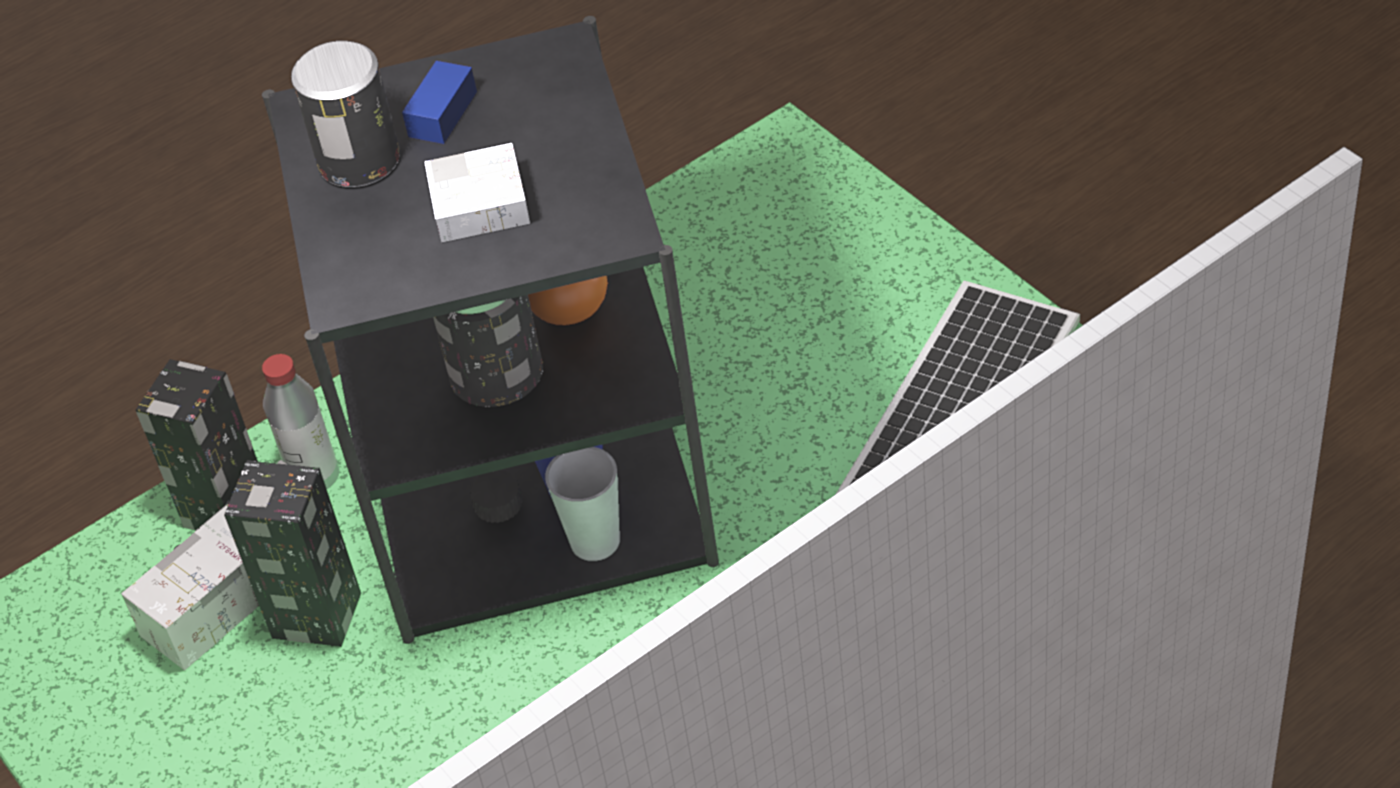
**Question:** camera to the spot at [72, 637] distance pls
Tell me briefly.
**Answer:** Estimated at 7.8ft.

**Question:** Does the spot at [152, 476] appear deeper in the image than the block at [439, 102]?
**Answer:** Yes.

**Question:** depth of the cup at [586, 500]
Tell me briefly.
**Answer:** About 7.4ft from the camera.

**Question:** Between the box at [476, 192] and the spot at [329, 484], which is at greater depth? Answer in a sentence.
**Answer:** That's the spot at [329, 484].

**Question:** How far does the camera sit from the spot at [80, 522]? Tell me briefly.
**Answer:** Roughly 12.2ft.

